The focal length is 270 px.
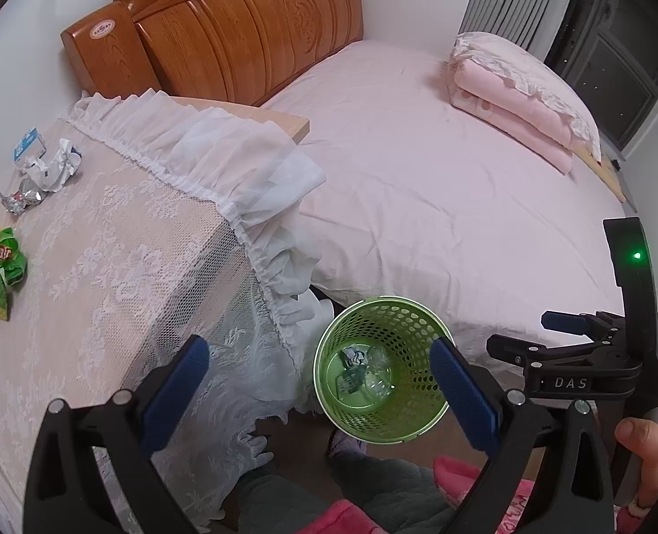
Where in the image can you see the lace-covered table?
[115, 262]

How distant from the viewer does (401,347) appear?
0.619 metres

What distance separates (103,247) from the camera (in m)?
0.176

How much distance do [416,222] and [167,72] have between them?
655 mm

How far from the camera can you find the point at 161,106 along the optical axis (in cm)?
24.3

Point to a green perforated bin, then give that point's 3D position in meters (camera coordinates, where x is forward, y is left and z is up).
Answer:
(405,426), at (0.430, -0.144, -0.293)

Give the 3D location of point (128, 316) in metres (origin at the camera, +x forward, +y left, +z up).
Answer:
(0.154, 0.142, -0.035)

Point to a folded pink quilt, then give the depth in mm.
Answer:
(523,107), 699 mm

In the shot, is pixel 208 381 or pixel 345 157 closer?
pixel 208 381

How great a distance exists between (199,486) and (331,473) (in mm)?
538

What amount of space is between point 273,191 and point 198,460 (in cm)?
47.1

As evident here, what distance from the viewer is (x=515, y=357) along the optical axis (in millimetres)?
145

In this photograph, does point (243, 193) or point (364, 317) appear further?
point (364, 317)

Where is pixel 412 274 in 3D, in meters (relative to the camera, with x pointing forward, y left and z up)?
(0.543, -0.172, -0.016)

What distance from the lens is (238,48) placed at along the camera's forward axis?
52.2cm

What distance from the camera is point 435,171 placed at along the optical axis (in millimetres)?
685

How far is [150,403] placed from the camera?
61 millimetres

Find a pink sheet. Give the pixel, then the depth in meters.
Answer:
(434,177), 0.673 meters

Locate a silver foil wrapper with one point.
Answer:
[19, 197]

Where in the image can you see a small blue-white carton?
(28, 144)

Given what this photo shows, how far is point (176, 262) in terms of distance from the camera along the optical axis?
175mm

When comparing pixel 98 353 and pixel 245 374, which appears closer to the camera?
pixel 98 353

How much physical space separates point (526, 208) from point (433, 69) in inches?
35.48
